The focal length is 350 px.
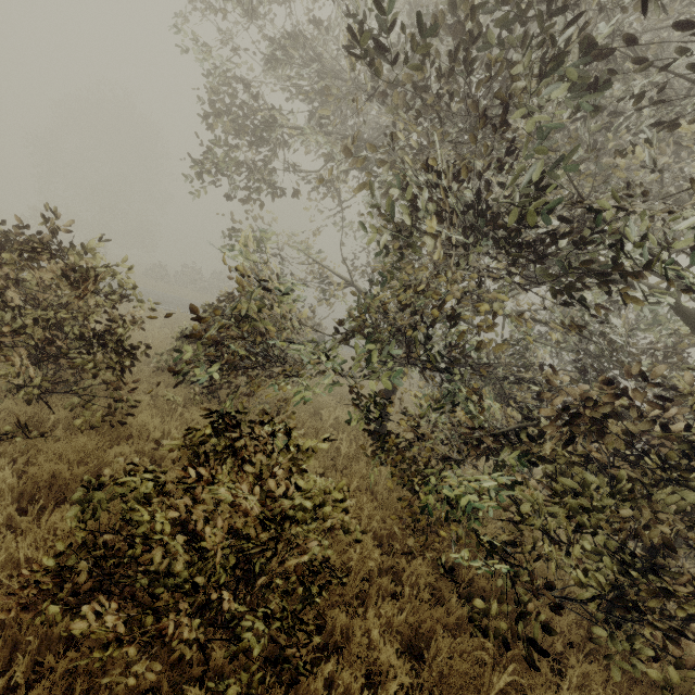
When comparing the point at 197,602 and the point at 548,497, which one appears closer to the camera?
the point at 197,602

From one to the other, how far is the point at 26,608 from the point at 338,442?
18.9ft

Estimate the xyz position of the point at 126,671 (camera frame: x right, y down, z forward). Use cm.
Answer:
(-162, 237, 254)

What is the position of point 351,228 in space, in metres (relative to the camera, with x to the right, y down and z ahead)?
(0.13, -4.02, 11.74)

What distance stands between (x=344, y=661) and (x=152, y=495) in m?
2.47

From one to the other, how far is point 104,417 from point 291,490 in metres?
4.43

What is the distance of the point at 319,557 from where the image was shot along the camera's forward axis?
2561 mm

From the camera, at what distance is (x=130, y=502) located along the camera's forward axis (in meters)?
2.57

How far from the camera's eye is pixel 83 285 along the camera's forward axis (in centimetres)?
422

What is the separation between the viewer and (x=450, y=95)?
357cm

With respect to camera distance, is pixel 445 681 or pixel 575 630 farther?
pixel 575 630

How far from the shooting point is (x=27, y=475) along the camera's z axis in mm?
3846

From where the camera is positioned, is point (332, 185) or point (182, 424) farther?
point (332, 185)

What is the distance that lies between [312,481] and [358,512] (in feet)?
8.93

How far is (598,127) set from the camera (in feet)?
11.1

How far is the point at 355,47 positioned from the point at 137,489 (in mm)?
4710

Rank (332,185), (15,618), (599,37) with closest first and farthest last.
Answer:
1. (15,618)
2. (599,37)
3. (332,185)

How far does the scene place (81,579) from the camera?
223cm

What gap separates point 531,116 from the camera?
122 inches

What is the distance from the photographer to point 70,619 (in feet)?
8.95

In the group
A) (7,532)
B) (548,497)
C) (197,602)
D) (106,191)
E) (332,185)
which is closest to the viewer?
(197,602)

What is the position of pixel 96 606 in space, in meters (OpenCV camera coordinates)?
(-1.52, 1.56, 2.10)

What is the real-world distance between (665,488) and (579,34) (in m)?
4.30
